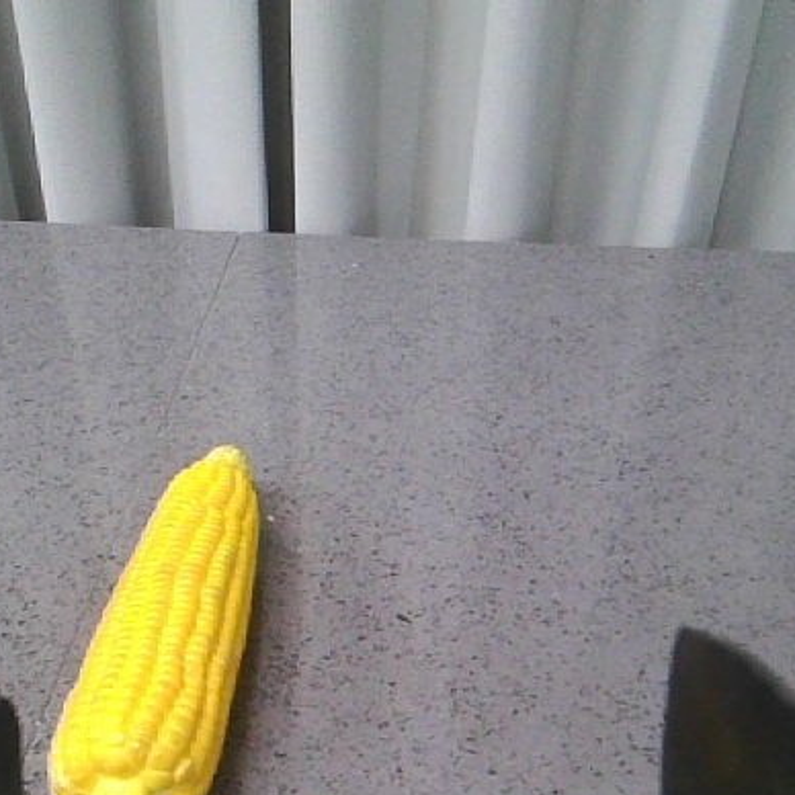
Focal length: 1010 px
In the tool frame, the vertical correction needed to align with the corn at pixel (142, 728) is 10.0cm down.
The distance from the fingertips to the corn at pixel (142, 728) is 18.6cm.
